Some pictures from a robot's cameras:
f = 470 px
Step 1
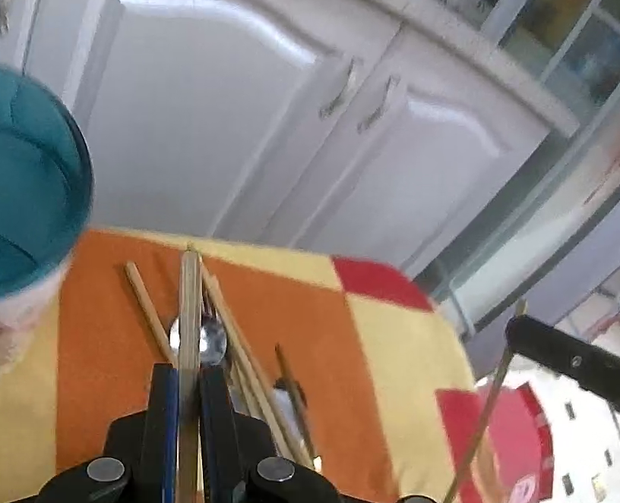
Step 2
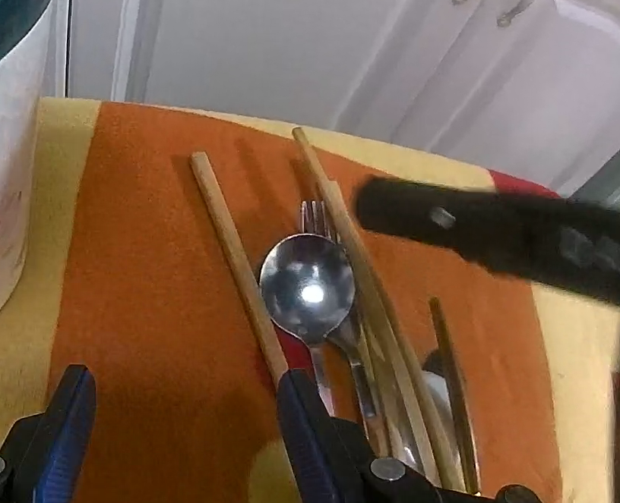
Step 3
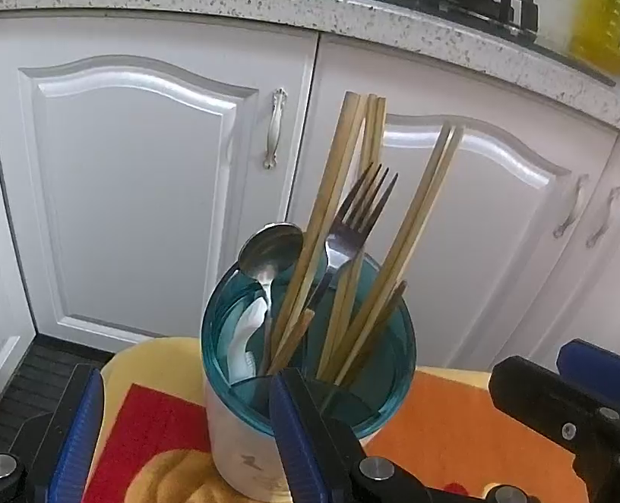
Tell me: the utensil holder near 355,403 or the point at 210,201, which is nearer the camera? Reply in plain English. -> For the utensil holder near 355,403 versus the point at 210,201, closer to the camera is the utensil holder near 355,403.
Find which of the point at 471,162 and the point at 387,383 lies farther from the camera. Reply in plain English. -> Checking the point at 471,162 against the point at 387,383, the farther from the camera turns out to be the point at 471,162.
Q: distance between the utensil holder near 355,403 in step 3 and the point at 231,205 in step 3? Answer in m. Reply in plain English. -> The real-world distance between the utensil holder near 355,403 in step 3 and the point at 231,205 in step 3 is approximately 0.438 m.
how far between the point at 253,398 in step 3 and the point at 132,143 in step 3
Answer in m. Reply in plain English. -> As the crow flies, the point at 253,398 in step 3 to the point at 132,143 in step 3 is 0.451 m.
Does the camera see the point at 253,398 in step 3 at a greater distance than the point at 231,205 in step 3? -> No.
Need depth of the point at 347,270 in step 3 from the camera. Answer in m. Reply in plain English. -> Measured from the camera, the point at 347,270 in step 3 is 0.284 m away.
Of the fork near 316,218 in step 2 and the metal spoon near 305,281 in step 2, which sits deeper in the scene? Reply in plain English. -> Between the fork near 316,218 in step 2 and the metal spoon near 305,281 in step 2, the more distant from the lens is the fork.
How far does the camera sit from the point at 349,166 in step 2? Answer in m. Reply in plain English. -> The range from the camera to the point at 349,166 in step 2 is 0.256 m.
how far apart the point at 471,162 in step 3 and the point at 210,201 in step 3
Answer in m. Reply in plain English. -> The Euclidean distance from the point at 471,162 in step 3 to the point at 210,201 in step 3 measures 0.363 m.
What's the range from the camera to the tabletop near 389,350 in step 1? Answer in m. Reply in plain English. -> From the lens, the tabletop near 389,350 in step 1 is about 0.439 m away.
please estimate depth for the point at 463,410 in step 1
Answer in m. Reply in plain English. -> The picture puts the point at 463,410 in step 1 at a depth of 0.445 m.
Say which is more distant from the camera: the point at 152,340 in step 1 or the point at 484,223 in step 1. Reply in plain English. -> Between the point at 152,340 in step 1 and the point at 484,223 in step 1, the object deeper in the scene is the point at 484,223 in step 1.
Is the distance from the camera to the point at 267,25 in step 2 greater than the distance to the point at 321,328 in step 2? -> Yes.
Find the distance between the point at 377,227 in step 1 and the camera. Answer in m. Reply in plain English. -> The range from the camera to the point at 377,227 in step 1 is 0.917 m.
